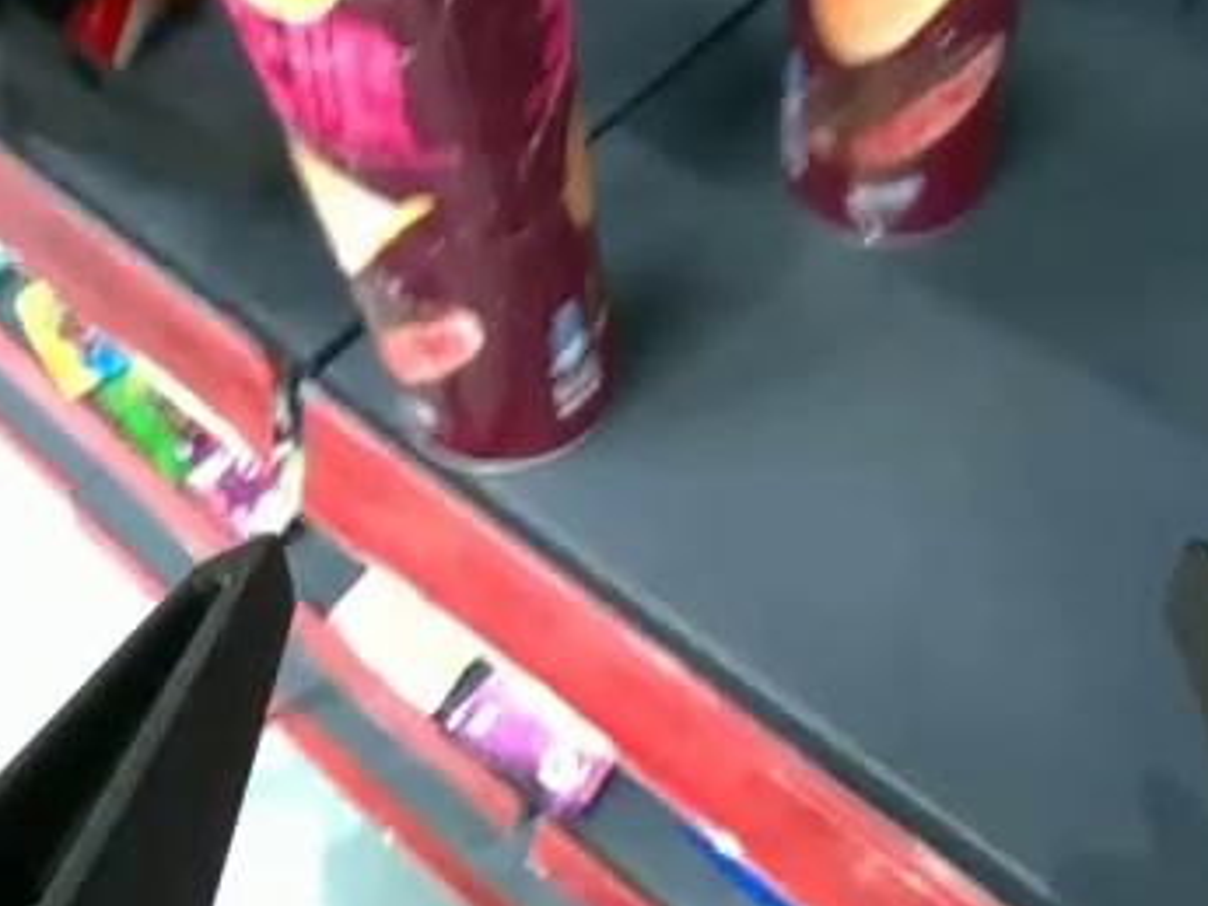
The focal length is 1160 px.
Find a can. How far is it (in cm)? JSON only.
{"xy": [901, 50], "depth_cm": 29.9}
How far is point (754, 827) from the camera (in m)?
0.294
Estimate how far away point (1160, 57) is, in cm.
38.9
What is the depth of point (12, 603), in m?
1.424
